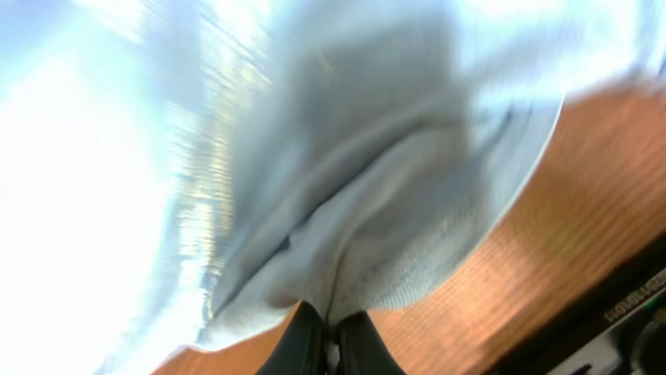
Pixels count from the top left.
Work out how far the spot at pixel [484, 288] is from the spot at pixel [613, 254]. (in cm) A rough figure will do. Tell me briefly.
Answer: Roughly 7 centimetres.
In this photo, does the spot at pixel [565, 322] lie less than 10 centimetres from the point the shot was taken from? Write 1 for yes and 0 for no.
Answer: 0
Let me know the depth of the spot at pixel [484, 288]. (in cm) A rough figure will do. Tell me briefly.
Answer: I'd say 20 centimetres.
I'd like to know which is nearer the camera: the spot at pixel [560, 27] or the spot at pixel [438, 307]. Tell me briefly.
Answer: the spot at pixel [560, 27]
Give me the range from the camera to the spot at pixel [613, 254]. (in cm) A rough figure will do. Tell me briefly.
Answer: 19 centimetres or so.
i need the depth for the spot at pixel [596, 282]
(in cm) A rough figure will do. Tell me briefly.
Answer: Roughly 19 centimetres.
